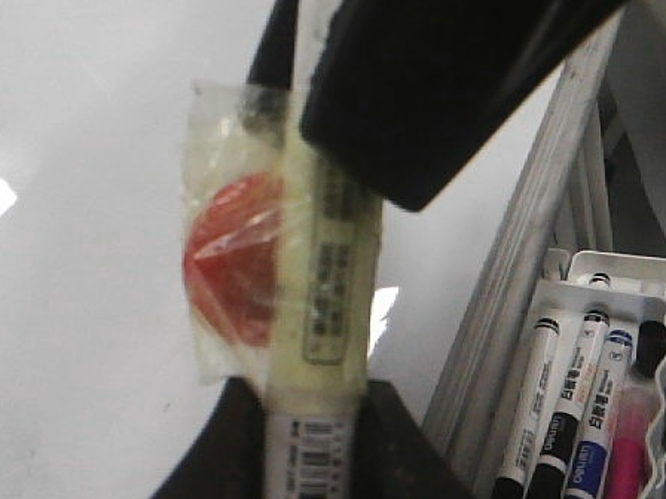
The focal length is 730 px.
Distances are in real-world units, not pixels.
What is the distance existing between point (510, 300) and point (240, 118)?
0.189 meters

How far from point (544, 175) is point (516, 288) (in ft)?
0.228

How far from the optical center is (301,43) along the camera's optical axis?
104 millimetres

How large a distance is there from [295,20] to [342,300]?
1.69 inches

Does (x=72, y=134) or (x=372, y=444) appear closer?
(x=372, y=444)

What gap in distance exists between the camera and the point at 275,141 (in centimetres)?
10.3

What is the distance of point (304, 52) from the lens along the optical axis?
4.05 inches

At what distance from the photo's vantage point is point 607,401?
1.458 feet

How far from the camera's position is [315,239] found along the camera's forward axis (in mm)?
99

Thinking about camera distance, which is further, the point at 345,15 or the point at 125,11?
the point at 125,11

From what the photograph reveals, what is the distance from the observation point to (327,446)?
100mm

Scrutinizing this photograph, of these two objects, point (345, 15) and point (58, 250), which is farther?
point (58, 250)

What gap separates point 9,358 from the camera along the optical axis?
0.651 ft

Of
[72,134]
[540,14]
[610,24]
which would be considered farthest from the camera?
[610,24]

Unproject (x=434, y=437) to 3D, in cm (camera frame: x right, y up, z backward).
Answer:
(3.2, -5.9, -23.5)

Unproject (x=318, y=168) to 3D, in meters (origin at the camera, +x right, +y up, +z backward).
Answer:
(-0.002, 0.011, -0.099)

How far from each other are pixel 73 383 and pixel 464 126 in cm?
14.9

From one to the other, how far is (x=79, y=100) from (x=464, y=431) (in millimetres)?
172

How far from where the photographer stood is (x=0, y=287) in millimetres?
208

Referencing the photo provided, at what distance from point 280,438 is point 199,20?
23.7cm

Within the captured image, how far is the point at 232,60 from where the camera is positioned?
0.293 meters

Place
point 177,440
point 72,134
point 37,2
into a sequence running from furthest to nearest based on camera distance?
point 37,2
point 72,134
point 177,440

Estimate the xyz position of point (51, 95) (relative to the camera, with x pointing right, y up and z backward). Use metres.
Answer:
(-0.097, 0.053, -0.250)
